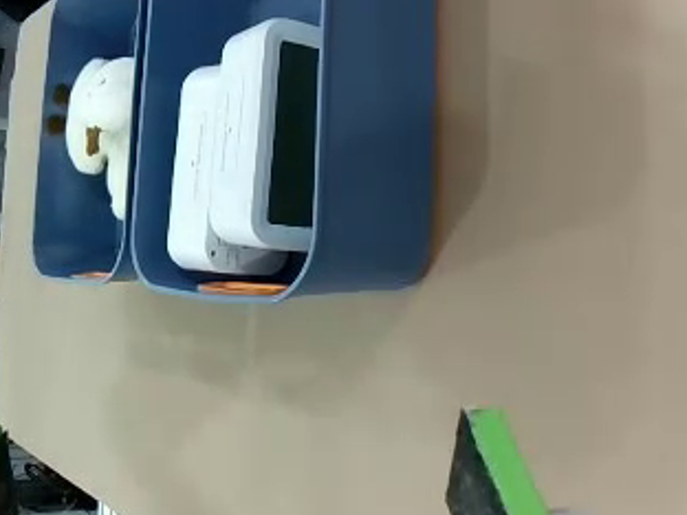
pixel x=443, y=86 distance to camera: 17.8 inches
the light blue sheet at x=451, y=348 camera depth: not in this picture
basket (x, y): x=377, y=100
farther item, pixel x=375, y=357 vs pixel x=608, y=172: pixel x=375, y=357
